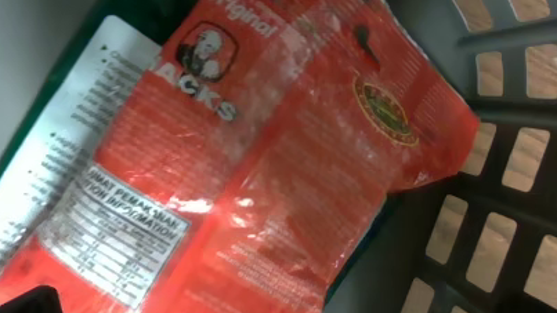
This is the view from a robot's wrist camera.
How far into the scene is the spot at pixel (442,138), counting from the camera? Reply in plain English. 6.5 inches or so.
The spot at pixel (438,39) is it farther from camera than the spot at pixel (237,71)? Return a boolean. true
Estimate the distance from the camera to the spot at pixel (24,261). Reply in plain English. That's 5.6 inches.
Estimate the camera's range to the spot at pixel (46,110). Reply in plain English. That's 6.0 inches.
